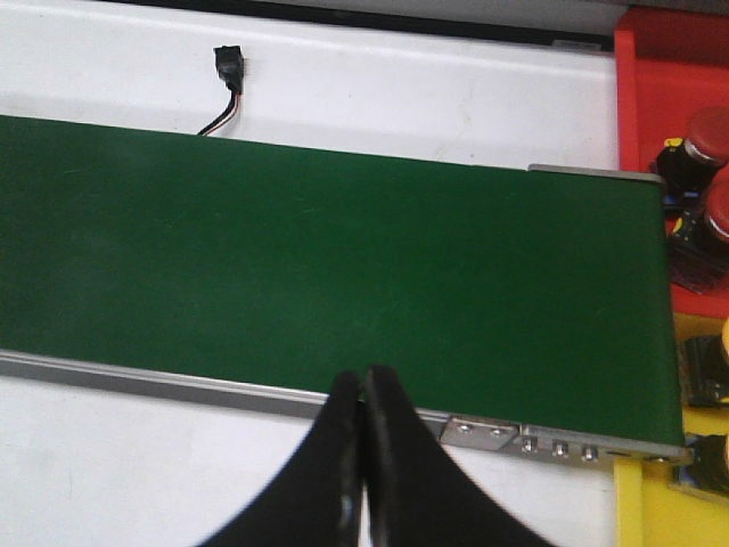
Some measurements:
Relative to the camera, the point at (472, 46) sits at a depth of 46.3 cm.
With the point at (703, 320) set to zero depth, the point at (588, 114) sits at 10.4 cm.
In the real scene, the point at (472, 46) and the point at (703, 320) are separated by 27.3 cm, point to point.
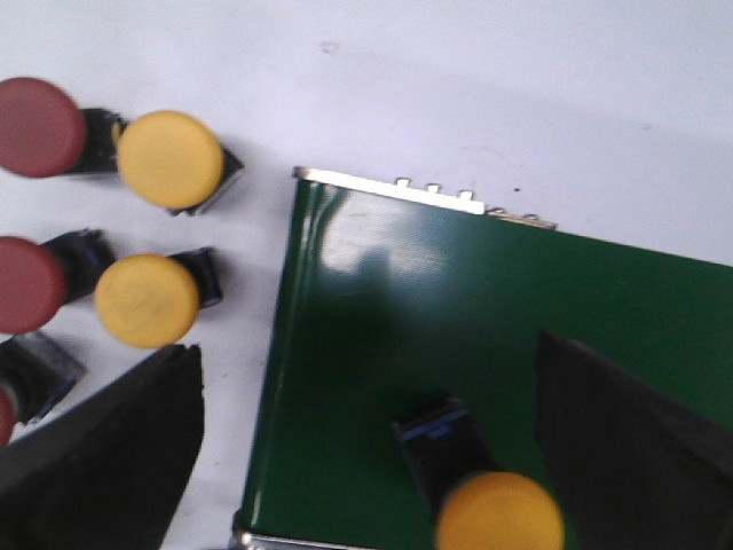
Relative to the camera, the point at (47, 519) sits at a depth of 6.4 cm.
With the point at (135, 450) set to zero depth, the point at (367, 132) sits at 21.5 cm.
In the real scene, the point at (47, 519) and the point at (184, 290) are separated by 16.1 cm, point to point.
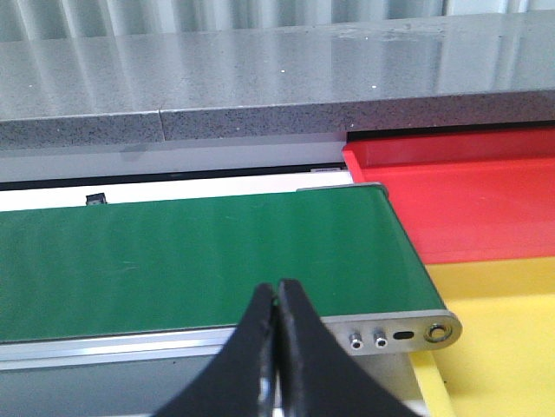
Relative to the camera, the point at (116, 210) sits at a depth of 35.7 cm.
With the point at (68, 353) set to zero depth, the point at (226, 137) sits at 27.5 cm.
In the real scene, the point at (440, 369) and the point at (116, 210) are separated by 27.2 cm, point to point.
